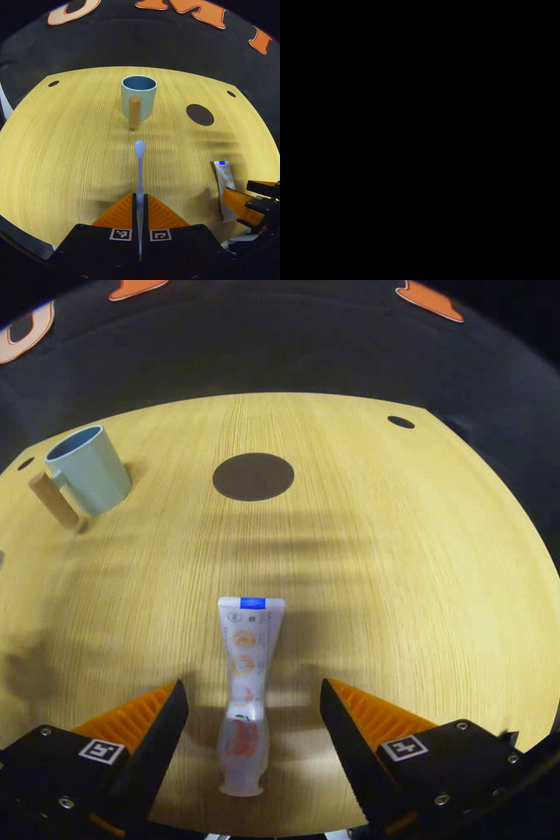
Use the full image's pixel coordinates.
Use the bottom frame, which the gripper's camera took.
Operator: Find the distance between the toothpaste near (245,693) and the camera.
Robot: 13.0 cm
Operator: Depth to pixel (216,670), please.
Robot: 15.6 cm
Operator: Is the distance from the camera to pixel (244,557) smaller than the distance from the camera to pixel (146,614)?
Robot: no
